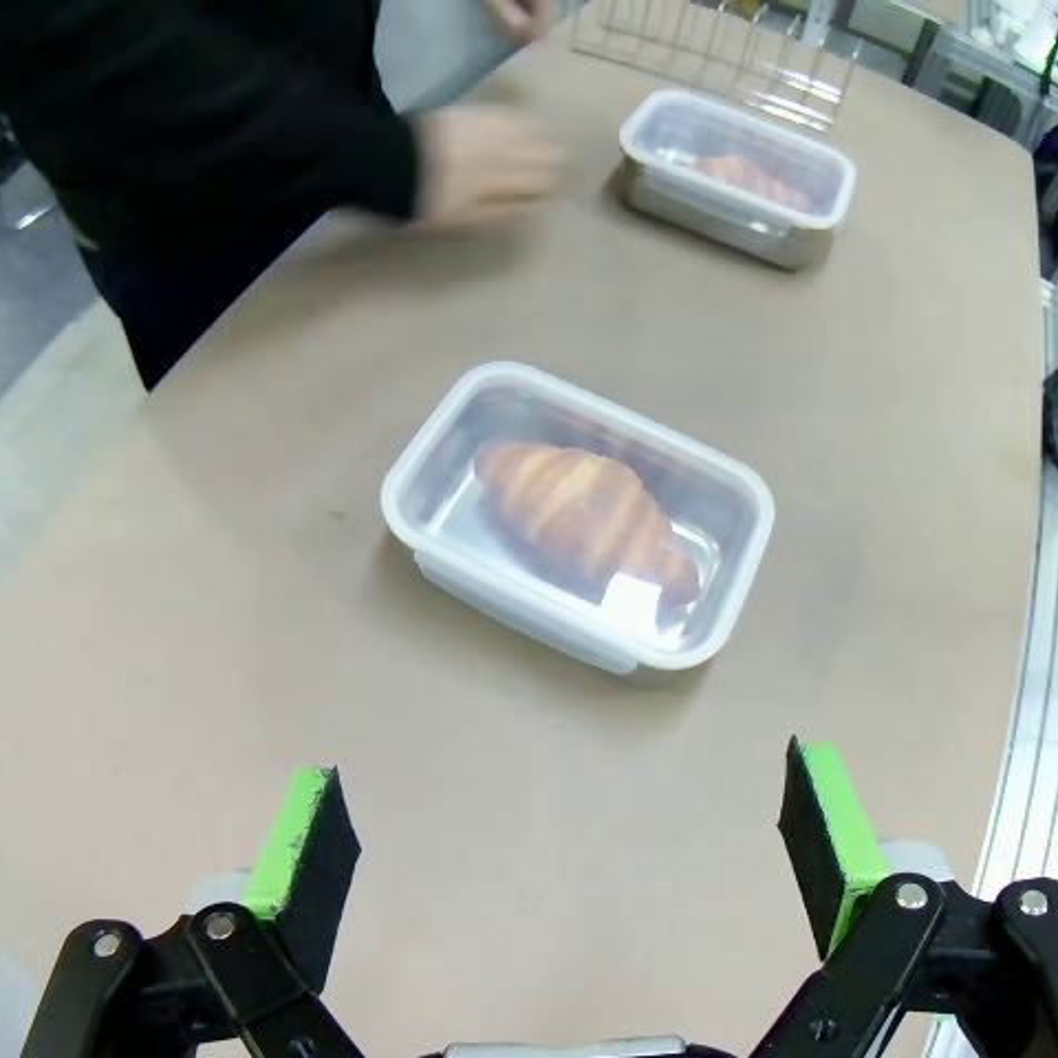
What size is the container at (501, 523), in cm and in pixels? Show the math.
True span ≈ 20.5 cm
Opposite edges: (409, 443), (743, 599)
Span in the image = √((743 - 409)² + (599 - 443)²) = 369 px
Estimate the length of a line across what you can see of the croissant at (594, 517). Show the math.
True span ≈ 8.0 cm
Opposite edges: (541, 565), (638, 479)
Span in the image = √((638 - 541)² + (565 - 479)²) = 130 px
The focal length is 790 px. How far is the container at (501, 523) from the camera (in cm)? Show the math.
Distance from the camera = focal length × true span / span in the image = 790 × 20.5 / 369 = 43.9 cm
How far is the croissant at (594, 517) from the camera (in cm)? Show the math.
Distance from the camera = focal length × true span / span in the image = 790 × 8.0 / 130 = 48.6 cm
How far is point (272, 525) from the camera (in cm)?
45.3
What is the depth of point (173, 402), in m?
0.48
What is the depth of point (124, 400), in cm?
154.9
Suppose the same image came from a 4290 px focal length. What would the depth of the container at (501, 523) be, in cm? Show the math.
Distance from the camera = focal length × true span / span in the image = 4290 × 20.5 / 369 = 238.3 cm
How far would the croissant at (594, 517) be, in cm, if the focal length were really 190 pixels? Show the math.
Distance from the camera = focal length × true span / span in the image = 190 × 8.0 / 130 = 11.7 cm
